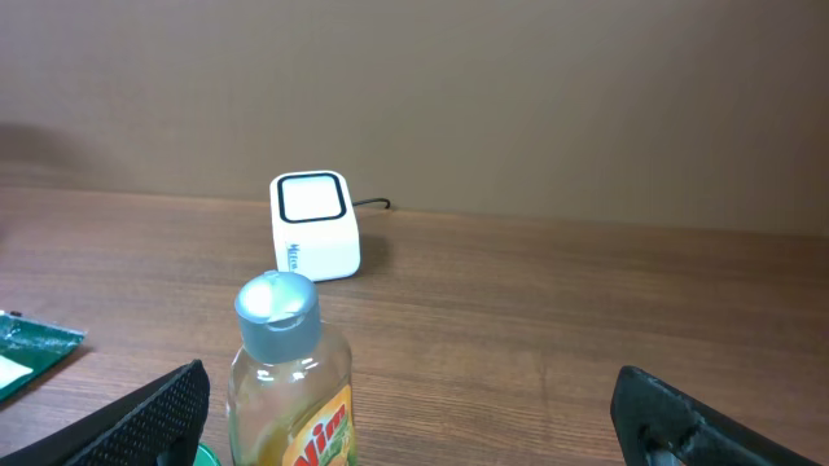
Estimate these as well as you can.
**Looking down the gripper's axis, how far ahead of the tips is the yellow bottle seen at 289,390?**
2.0 in

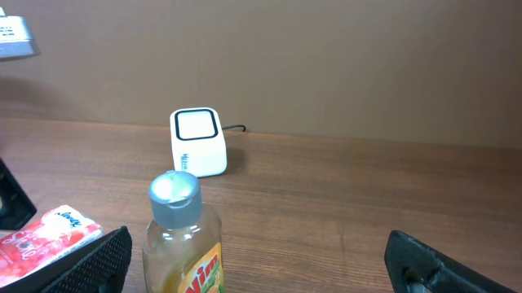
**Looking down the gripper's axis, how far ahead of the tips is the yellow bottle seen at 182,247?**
2.0 in

